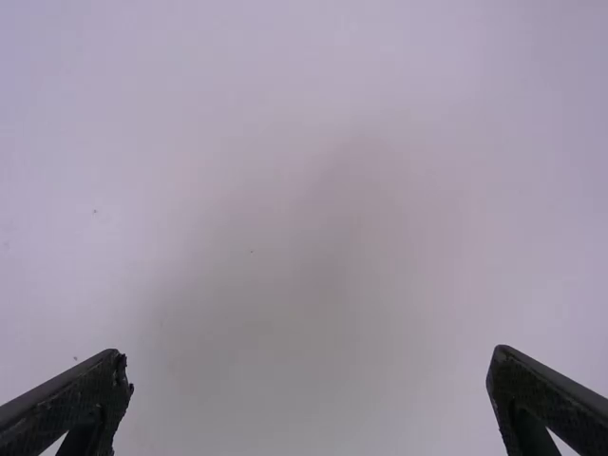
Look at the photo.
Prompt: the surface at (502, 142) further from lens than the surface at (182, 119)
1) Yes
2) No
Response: 1

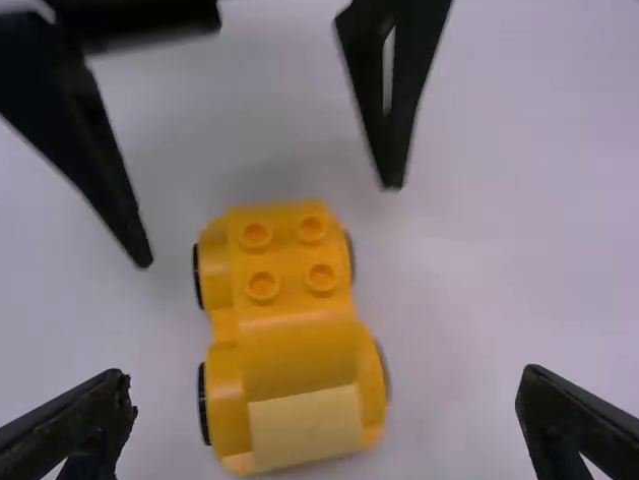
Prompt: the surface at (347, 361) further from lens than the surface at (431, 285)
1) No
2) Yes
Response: 1

